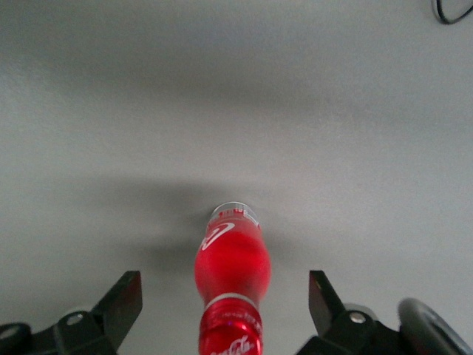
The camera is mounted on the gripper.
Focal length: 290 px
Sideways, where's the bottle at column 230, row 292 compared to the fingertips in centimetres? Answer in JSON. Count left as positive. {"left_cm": -0.6}
